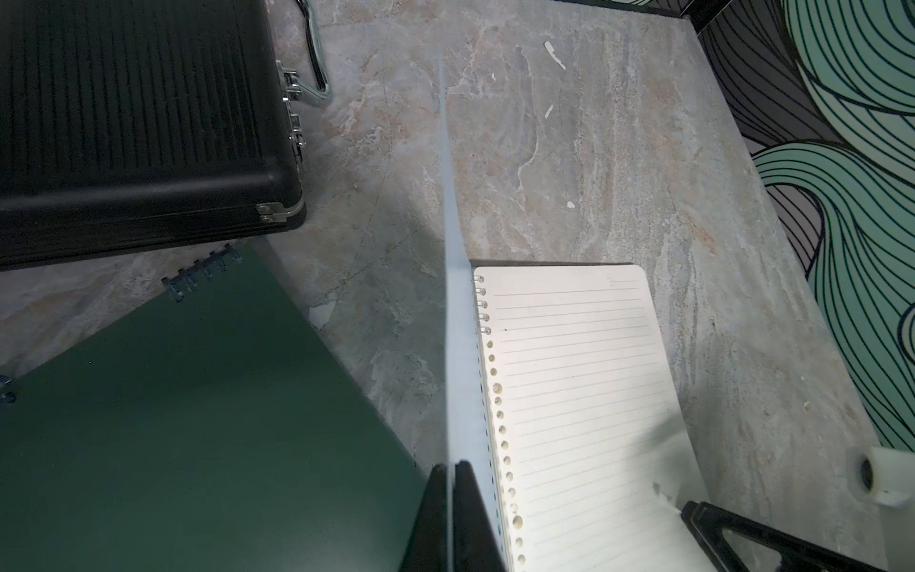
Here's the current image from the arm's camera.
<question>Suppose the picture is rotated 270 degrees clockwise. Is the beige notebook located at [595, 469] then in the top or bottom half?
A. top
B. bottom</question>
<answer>A. top</answer>
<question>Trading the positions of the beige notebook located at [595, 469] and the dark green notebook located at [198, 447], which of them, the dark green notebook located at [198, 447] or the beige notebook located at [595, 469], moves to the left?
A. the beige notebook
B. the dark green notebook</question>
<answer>A. the beige notebook</answer>
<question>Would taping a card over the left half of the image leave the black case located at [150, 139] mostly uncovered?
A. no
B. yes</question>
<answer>A. no</answer>
